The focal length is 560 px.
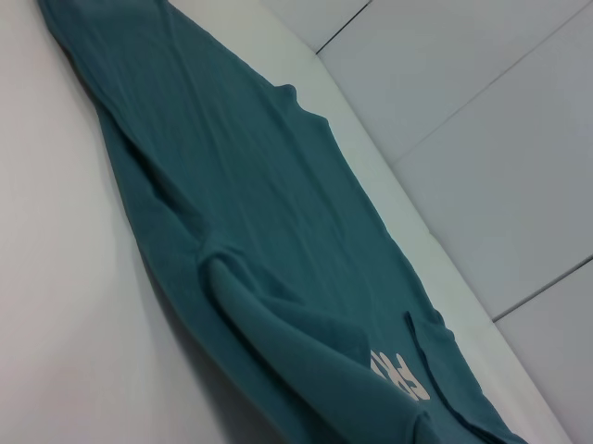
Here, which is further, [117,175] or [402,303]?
[402,303]

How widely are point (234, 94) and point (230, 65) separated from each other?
82 millimetres

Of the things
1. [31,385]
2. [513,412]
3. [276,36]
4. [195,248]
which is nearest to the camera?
[31,385]

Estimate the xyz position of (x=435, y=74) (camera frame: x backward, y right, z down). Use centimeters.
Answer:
(-116.1, 29.5, -31.1)

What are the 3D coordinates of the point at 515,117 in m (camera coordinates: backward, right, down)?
(-1.035, 0.408, -0.197)

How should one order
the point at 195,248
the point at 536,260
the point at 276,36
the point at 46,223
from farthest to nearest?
1. the point at 276,36
2. the point at 536,260
3. the point at 195,248
4. the point at 46,223

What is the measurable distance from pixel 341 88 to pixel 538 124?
1.507 feet

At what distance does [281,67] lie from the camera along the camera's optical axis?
37.39 inches

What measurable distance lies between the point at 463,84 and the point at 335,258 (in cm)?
72.4

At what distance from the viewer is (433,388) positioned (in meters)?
0.513

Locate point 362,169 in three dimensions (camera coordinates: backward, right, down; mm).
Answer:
(-937, 120, -94)

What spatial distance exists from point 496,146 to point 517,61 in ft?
0.553

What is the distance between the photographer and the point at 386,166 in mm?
1141

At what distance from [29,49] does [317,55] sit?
3.531 feet

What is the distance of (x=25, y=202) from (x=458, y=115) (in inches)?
38.20

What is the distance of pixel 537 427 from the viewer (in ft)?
2.421

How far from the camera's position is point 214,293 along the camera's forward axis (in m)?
0.321

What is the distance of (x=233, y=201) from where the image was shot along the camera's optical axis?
44.4cm

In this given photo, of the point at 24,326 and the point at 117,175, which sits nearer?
the point at 24,326

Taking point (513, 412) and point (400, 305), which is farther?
point (513, 412)

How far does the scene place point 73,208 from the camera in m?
0.297

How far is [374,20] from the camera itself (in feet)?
4.246

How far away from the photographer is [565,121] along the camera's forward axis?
0.980 metres
